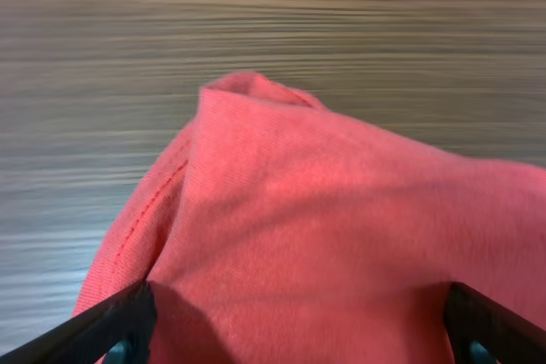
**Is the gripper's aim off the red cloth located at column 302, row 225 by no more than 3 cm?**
Yep.

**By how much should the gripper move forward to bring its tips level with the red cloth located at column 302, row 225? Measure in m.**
0.015

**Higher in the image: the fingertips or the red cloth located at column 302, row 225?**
The red cloth located at column 302, row 225.

